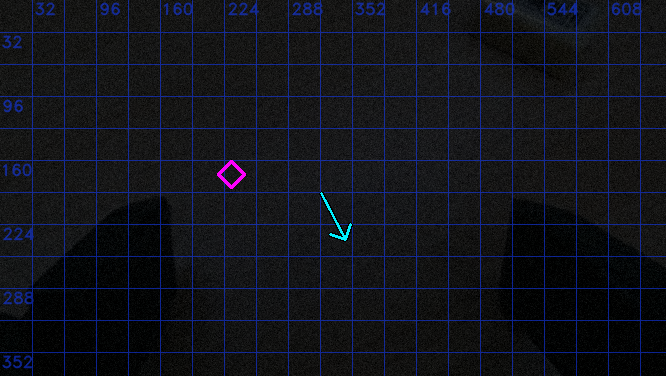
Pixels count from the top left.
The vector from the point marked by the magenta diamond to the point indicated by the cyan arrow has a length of 3 centimetres.
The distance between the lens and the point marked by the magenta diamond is 12 centimetres.
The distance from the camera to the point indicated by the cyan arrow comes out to 11 centimetres.
